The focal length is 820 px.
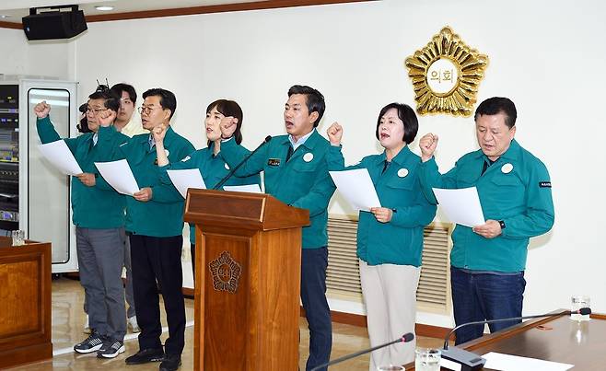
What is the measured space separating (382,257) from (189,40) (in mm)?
3976

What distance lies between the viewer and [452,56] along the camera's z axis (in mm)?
5703

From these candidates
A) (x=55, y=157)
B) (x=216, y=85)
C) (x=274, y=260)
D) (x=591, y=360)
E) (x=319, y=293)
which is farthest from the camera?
(x=216, y=85)

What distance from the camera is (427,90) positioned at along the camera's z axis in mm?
5867

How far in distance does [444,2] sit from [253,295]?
3227mm

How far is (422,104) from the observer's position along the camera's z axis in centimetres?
590

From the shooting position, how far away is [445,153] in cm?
584

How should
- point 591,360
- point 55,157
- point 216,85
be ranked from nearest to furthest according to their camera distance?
1. point 591,360
2. point 55,157
3. point 216,85

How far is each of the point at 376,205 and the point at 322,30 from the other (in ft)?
9.39

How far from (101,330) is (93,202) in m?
0.89

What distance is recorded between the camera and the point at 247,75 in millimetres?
6859

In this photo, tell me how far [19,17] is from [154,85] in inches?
64.6

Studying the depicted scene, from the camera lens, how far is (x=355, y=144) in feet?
20.5

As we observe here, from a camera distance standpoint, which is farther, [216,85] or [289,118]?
[216,85]

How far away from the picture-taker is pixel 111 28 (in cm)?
778

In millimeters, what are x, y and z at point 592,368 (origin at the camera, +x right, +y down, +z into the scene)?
(818, 517, 2326)

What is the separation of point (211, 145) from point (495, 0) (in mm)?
2268

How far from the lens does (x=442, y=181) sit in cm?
380

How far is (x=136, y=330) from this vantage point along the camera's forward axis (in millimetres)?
6004

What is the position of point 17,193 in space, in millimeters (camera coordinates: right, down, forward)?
(-2672, 77, 7699)

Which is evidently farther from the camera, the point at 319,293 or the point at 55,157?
the point at 55,157

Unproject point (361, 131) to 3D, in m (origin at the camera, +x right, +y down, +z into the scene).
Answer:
(0.44, -0.41, 6.23)

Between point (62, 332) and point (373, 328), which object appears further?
point (62, 332)
